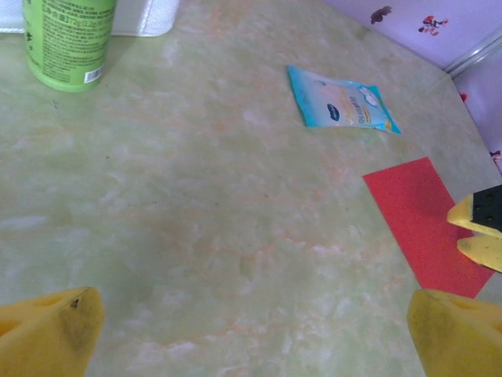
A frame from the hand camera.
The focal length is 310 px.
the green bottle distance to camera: 18 cm
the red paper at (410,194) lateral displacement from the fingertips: right: 21 cm
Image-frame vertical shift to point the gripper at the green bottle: up
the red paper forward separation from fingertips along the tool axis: 30 cm
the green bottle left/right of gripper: left
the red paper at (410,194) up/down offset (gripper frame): down: 14 cm
